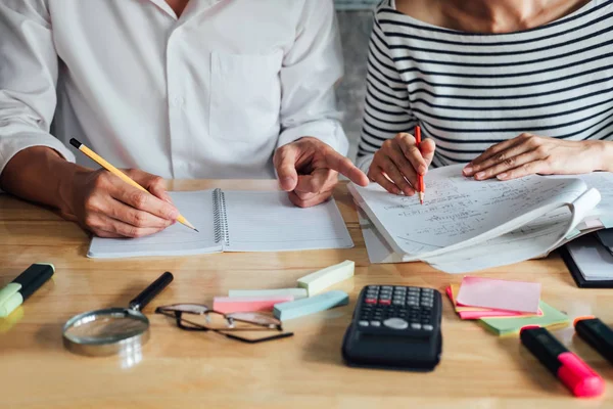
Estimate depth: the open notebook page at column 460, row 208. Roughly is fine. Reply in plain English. Around 5 ft.
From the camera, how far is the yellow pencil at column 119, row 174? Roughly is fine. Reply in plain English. I'd estimate 5 ft.
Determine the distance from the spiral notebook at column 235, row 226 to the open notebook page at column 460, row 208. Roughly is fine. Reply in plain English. They're about 1 ft apart.
